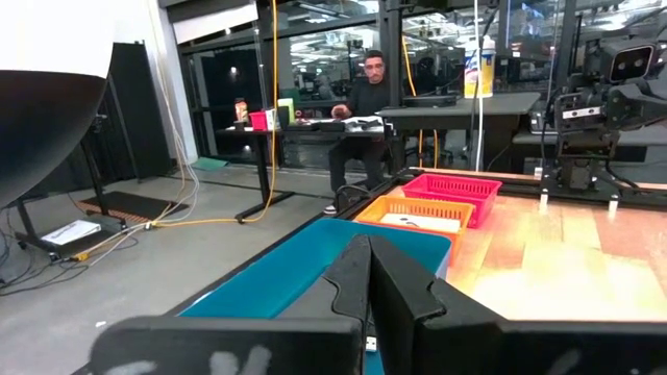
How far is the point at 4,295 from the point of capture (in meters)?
2.113

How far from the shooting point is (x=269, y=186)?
10.406 feet

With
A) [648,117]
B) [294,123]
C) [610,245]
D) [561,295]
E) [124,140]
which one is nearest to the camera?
[561,295]

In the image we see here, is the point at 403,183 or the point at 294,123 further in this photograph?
the point at 294,123

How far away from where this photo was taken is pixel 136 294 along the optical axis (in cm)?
200.9

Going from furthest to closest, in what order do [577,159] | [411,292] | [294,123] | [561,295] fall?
[294,123] → [577,159] → [561,295] → [411,292]

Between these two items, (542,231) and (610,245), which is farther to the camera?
(542,231)

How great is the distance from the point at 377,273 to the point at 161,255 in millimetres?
2758

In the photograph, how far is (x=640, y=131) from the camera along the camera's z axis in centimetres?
87.8

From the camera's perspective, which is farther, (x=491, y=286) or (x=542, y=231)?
(x=542, y=231)

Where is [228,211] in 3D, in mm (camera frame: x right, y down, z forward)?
(-1026, 200, 3212)

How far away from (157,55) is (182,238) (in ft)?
9.538

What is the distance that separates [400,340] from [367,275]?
0.057 ft

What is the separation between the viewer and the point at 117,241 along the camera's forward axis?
2779 mm

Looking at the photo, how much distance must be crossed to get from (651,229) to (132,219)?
11.975 ft

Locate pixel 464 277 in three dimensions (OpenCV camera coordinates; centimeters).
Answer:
(16.6, 11.3, 43.6)

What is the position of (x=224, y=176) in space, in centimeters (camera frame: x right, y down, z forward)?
(-148.1, -19.1, 446.3)

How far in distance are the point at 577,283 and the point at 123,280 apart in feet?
8.160

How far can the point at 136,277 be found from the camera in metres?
2.194

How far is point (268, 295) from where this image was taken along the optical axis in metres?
0.392

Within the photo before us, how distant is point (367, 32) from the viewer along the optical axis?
351.1 cm

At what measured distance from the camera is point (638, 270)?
42.0cm

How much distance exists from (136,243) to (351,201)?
261.8cm
